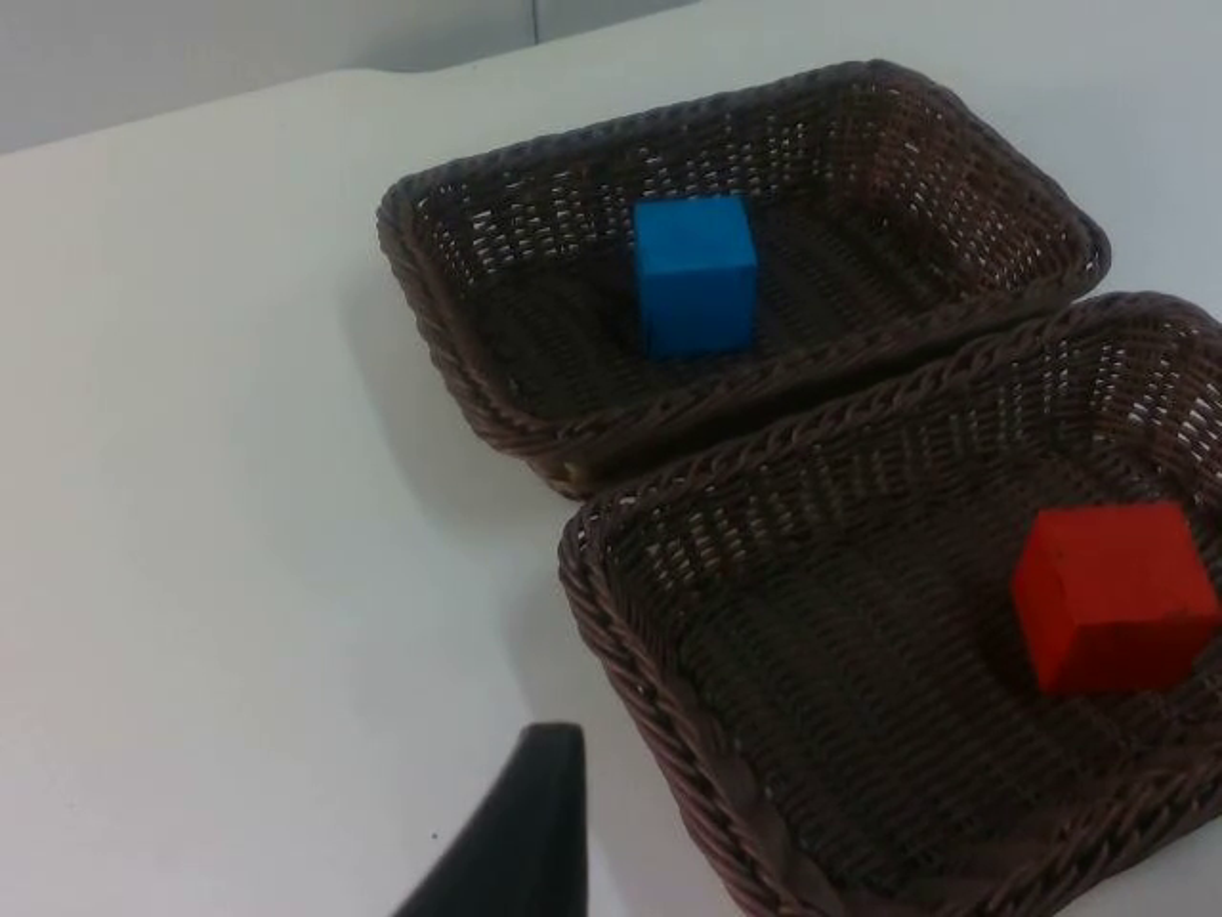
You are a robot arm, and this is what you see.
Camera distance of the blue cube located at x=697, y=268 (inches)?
20 inches.

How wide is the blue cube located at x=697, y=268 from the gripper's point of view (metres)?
0.05 metres.

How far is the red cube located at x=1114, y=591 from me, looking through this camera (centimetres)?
40 centimetres.

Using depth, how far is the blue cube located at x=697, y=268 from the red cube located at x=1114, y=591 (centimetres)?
21 centimetres.

